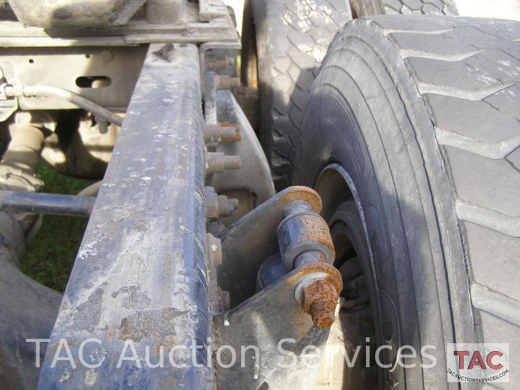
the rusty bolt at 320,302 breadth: 31 mm
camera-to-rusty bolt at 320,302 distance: 590 mm
